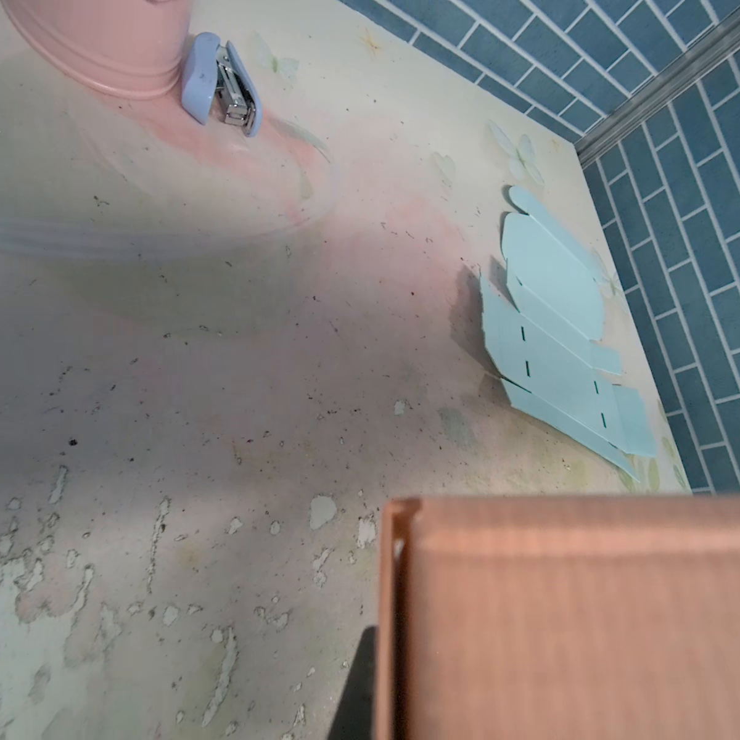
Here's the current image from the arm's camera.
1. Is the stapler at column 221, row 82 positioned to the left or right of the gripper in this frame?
left
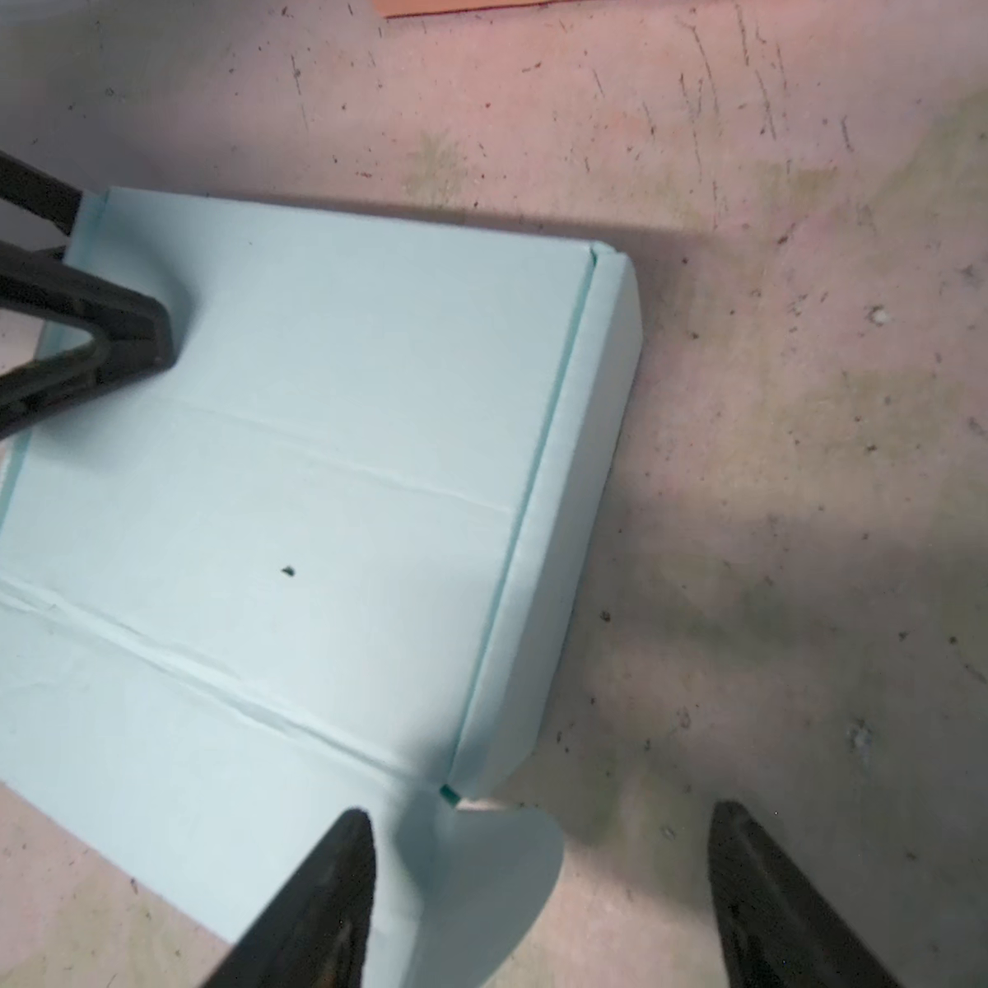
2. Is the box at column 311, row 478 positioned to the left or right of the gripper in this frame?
left
